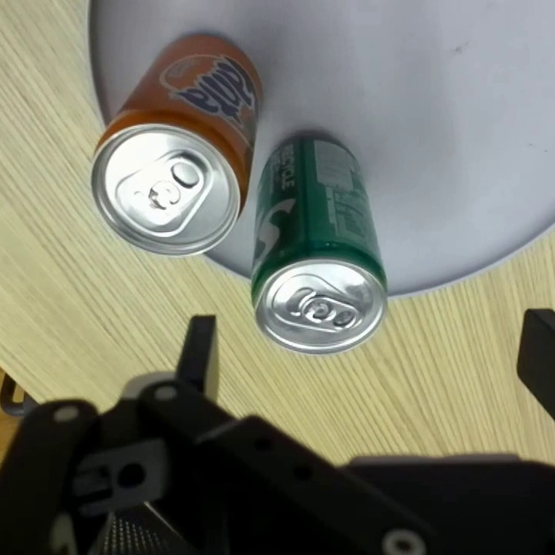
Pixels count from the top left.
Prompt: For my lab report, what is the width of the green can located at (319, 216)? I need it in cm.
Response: ~5.1 cm.

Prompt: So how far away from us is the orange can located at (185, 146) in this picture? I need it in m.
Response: ~0.190 m.

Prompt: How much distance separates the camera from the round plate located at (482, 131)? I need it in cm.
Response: ~28.9 cm.

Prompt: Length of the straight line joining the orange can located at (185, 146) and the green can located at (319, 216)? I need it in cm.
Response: ~6.7 cm.

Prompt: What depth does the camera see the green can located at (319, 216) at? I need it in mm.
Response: ~231 mm.

